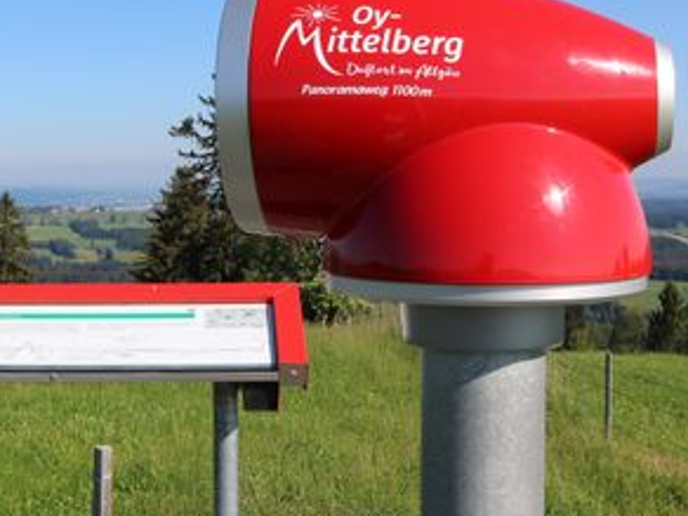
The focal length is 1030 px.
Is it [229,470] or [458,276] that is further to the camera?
[229,470]

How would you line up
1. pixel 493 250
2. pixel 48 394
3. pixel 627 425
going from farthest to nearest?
pixel 627 425 > pixel 48 394 > pixel 493 250

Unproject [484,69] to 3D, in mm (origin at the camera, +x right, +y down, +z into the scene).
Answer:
(308, -421, 2333)

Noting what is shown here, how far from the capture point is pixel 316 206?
246cm

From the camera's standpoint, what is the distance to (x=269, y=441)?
9981 millimetres

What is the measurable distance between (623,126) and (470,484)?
0.88 meters

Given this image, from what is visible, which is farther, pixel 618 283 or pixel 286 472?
pixel 286 472

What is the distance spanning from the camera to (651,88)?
2.43 metres

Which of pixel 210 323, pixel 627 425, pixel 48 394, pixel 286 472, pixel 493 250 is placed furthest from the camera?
pixel 627 425

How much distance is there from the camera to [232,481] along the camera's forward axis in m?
3.63

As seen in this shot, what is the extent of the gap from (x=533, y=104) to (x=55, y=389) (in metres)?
11.4

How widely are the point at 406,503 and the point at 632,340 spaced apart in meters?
71.8

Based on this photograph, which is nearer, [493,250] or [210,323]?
[493,250]

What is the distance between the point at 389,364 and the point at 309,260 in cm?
992

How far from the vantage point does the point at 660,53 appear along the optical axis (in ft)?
8.06

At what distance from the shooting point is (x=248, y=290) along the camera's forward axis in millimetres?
3569

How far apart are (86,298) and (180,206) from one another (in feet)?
126

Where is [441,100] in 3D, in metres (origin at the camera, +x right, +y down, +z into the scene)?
(0.21, -0.35, 2.32)

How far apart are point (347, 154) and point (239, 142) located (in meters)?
0.25

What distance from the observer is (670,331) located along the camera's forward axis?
6934 centimetres

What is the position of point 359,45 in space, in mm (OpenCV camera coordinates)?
(34, -477, 2314)

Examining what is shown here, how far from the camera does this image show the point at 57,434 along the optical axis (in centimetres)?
1011

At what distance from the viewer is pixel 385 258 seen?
2.35 m
